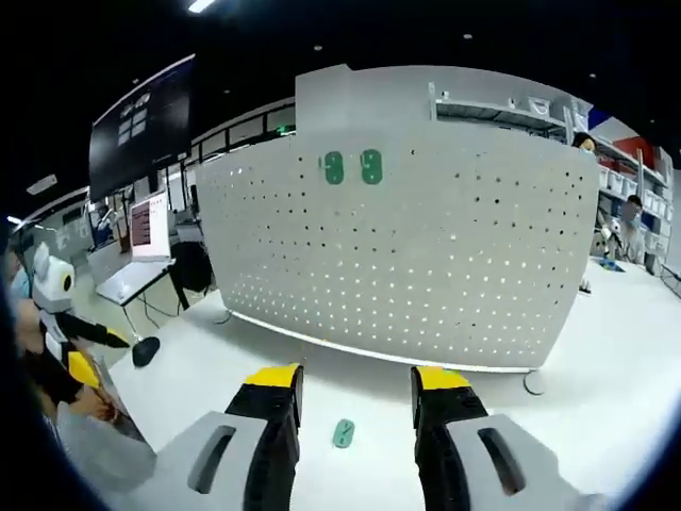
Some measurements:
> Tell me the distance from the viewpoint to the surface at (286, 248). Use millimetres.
355 mm.
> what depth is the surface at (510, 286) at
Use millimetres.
251 mm.
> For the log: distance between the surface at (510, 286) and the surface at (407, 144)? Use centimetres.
22.8 cm.
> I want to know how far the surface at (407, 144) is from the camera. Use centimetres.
23.4 cm.
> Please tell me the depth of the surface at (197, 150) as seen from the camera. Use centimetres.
397.5 cm.
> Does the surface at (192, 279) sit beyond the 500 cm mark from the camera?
No.
